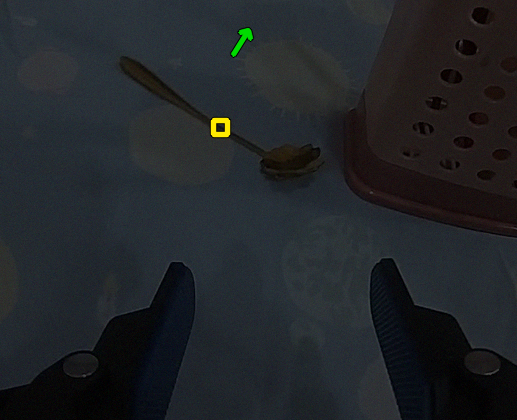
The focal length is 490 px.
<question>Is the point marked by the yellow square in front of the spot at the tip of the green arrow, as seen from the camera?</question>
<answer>Yep.</answer>
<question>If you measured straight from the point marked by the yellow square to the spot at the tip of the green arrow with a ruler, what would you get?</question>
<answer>3.4 inches.</answer>
